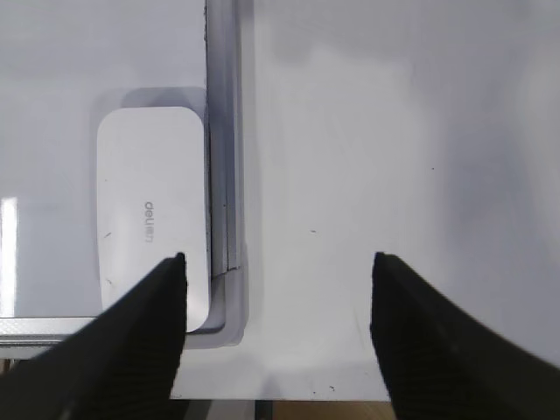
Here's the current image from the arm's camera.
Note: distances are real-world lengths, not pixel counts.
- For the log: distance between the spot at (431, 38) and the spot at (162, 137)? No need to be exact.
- Taking depth into account, the spot at (431, 38) and the spot at (162, 137) are 7 inches apart.
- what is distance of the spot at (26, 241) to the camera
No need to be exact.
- The depth of the spot at (26, 241) is 11 inches.
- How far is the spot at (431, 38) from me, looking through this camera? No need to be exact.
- Looking through the camera, the spot at (431, 38) is about 11 inches away.
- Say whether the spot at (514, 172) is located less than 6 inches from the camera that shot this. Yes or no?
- no
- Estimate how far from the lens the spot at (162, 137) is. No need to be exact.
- Measured from the camera, the spot at (162, 137) is 10 inches away.
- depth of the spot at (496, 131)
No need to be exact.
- In this image, the depth of the spot at (496, 131) is roughly 11 inches.
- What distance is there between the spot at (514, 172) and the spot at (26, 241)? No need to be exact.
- The distance of the spot at (514, 172) from the spot at (26, 241) is about 13 inches.
